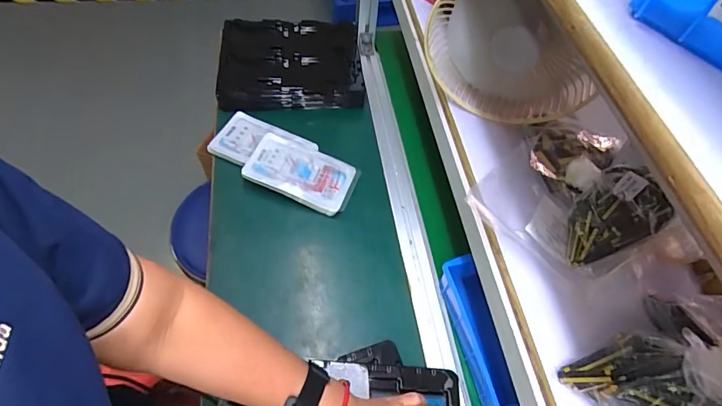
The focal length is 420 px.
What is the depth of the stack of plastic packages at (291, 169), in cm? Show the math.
Edges: (253, 151), (349, 194)
Physical size ~ 17.9 cm
Apparent size = sqrt((349 - 253)**2 + (194 - 151)**2) = 105 px
Distance = focal length * physical size / apparent size = 420 * 17.9 / 105 = 71.6 cm
